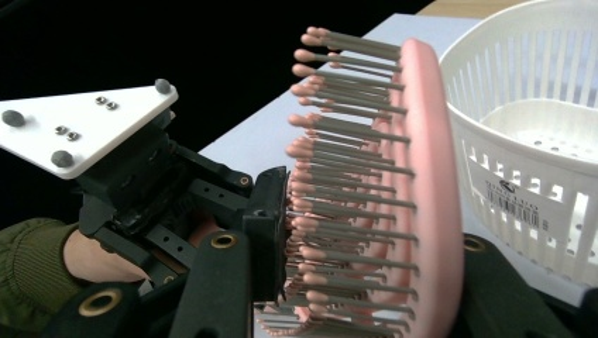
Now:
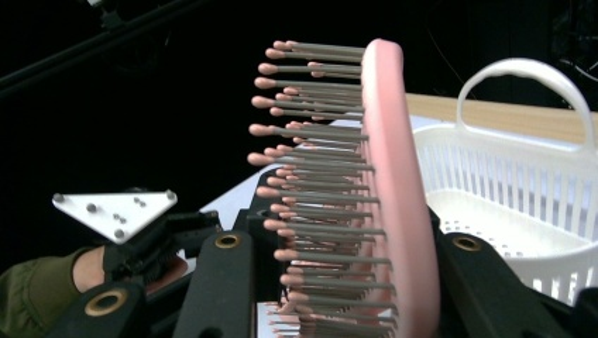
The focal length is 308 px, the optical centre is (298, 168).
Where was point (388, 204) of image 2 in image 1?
moved
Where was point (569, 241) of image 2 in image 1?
out of view
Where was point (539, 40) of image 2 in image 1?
out of view
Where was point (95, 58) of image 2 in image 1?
out of view
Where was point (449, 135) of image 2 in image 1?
[555, 15]
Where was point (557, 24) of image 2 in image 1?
out of view
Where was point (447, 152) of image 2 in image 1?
[545, 44]
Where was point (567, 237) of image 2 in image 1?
out of view
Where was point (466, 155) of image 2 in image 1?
[577, 44]
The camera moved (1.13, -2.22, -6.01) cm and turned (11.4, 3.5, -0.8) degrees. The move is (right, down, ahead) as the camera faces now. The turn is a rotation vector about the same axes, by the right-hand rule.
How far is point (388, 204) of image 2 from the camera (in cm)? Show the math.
In image 1: it moved, so can't triangulate
Estimated depth ≈ 6.4 cm
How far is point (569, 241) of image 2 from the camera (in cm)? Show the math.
In image 1: out of view, so can't triangulate
Estimated depth ≈ 21.9 cm
